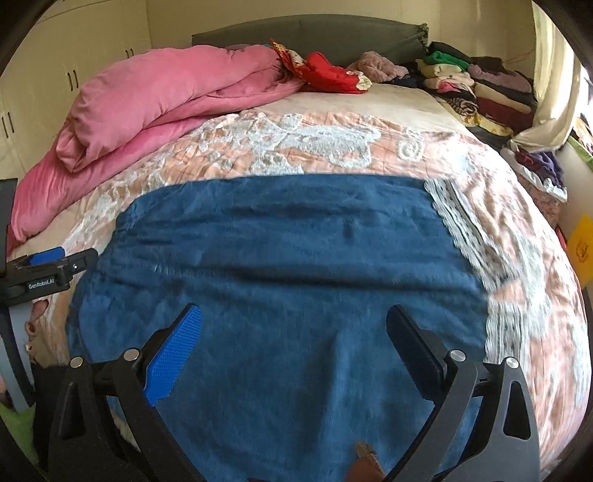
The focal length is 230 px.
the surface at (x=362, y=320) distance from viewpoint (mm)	170
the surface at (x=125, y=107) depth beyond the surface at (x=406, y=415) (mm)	212
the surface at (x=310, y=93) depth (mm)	825
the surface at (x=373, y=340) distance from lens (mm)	159
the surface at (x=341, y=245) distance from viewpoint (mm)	228
